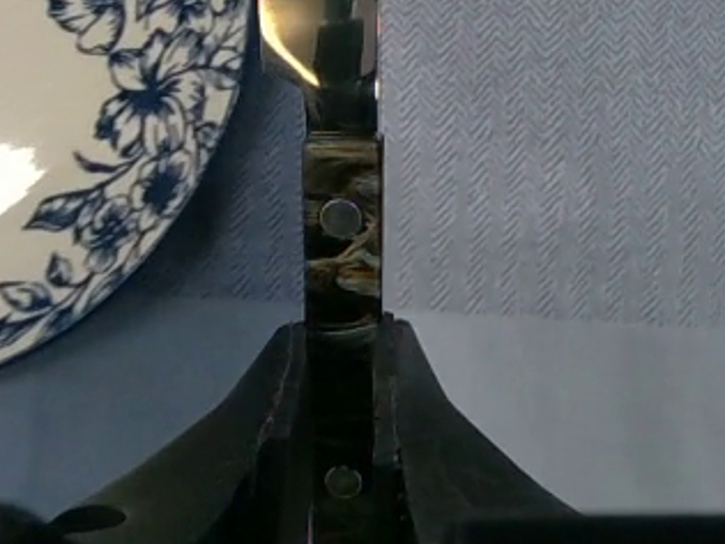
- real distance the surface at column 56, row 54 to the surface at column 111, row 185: 4.0 centimeters
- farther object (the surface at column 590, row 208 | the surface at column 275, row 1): the surface at column 590, row 208
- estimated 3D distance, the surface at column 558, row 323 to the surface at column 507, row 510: 17.7 centimeters
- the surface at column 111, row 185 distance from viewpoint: 24.7 centimeters
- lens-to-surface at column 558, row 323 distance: 24.7 centimeters
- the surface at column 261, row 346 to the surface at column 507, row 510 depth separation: 17.7 centimeters
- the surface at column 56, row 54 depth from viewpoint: 24.9 centimeters
